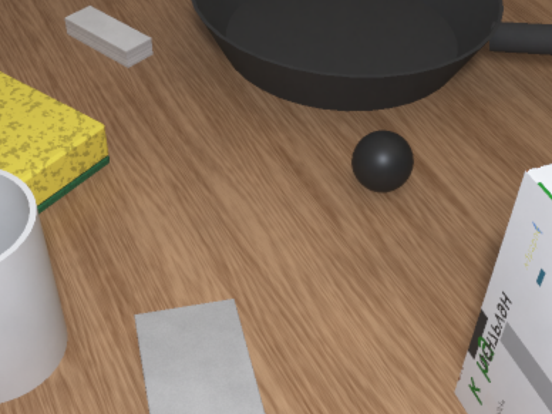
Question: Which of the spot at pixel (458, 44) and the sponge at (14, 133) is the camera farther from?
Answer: The spot at pixel (458, 44)

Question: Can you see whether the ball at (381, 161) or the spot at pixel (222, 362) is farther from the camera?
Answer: The ball at (381, 161)

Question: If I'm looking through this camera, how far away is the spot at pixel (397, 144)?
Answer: About 51.5 cm

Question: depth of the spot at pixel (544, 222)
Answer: About 31.7 cm

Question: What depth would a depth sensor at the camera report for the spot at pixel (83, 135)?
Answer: About 52.2 cm

